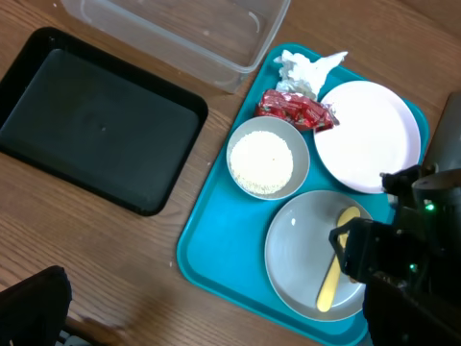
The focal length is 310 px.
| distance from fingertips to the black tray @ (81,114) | 43.1 cm |
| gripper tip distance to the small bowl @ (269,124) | 38.7 cm |
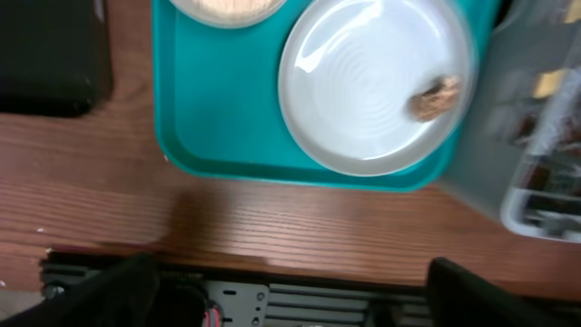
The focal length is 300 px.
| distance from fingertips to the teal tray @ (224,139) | 22.4 cm |
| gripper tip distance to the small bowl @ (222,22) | 21.7 cm |
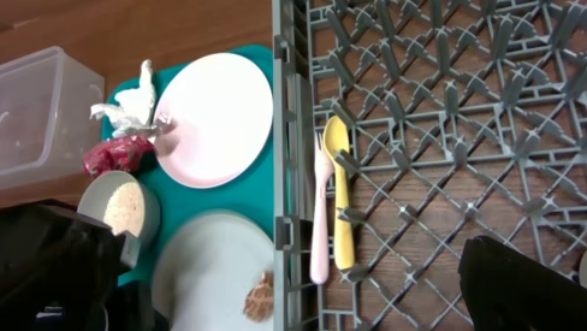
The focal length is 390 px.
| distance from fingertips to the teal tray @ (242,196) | 39.9 cm |
